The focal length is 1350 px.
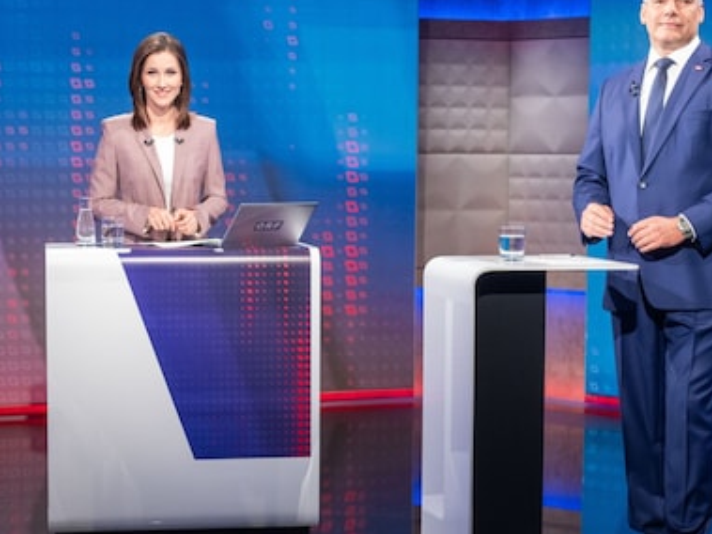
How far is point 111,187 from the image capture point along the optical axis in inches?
196

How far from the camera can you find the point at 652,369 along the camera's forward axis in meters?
3.98

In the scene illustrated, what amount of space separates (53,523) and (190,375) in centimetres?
64

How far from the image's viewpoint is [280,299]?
4.25 metres

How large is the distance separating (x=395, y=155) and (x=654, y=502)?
332cm

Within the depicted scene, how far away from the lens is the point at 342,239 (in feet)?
22.7

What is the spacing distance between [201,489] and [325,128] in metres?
3.00

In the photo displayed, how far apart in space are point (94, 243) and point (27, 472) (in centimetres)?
146

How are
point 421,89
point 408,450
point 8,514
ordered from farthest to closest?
point 421,89 → point 408,450 → point 8,514

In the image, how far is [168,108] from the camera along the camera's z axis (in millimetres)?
4990

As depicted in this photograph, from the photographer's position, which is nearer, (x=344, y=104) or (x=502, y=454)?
(x=502, y=454)

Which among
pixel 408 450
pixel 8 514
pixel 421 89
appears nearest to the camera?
pixel 8 514

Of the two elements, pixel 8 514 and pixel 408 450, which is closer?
pixel 8 514

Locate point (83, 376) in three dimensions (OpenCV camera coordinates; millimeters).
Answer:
(-841, 339, 4127)

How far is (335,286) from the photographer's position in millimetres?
6933

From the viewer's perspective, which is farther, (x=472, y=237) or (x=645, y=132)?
(x=472, y=237)

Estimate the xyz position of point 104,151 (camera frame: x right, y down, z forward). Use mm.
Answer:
(-934, -430, 4997)

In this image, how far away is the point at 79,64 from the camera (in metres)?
6.45

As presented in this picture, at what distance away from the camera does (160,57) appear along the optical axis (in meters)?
4.82

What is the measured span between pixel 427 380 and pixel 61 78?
10.6 feet

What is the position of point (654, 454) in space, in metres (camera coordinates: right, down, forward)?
(0.86, 0.54, 4.00)

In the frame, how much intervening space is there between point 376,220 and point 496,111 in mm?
1136

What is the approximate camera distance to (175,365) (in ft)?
13.7
